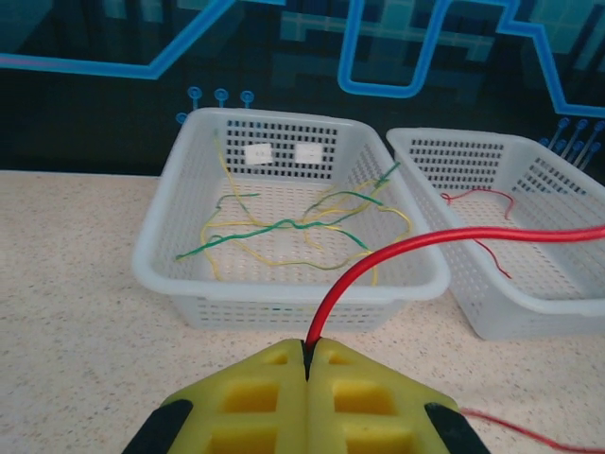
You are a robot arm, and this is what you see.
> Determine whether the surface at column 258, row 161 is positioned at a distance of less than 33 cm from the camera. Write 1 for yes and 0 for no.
0
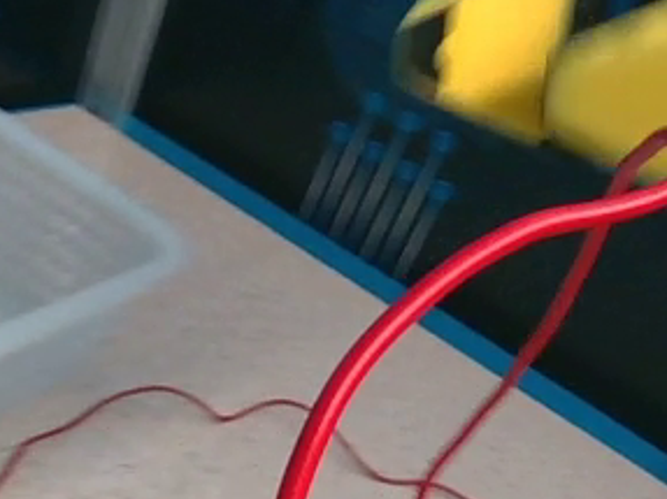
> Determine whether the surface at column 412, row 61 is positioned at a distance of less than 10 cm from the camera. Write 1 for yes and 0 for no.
0
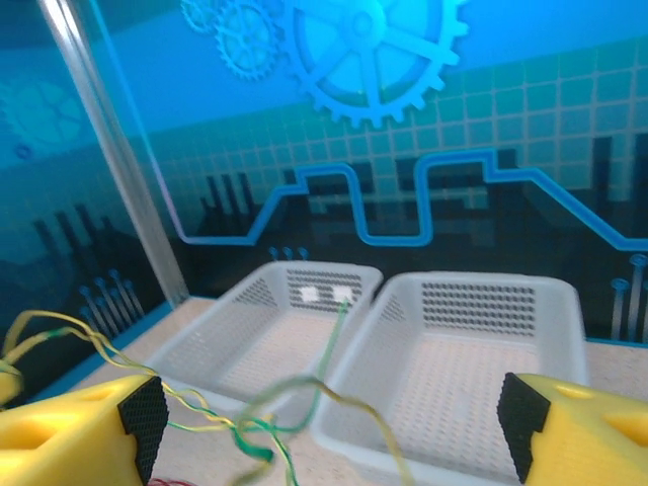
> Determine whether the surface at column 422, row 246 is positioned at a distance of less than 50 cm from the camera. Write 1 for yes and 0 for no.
0
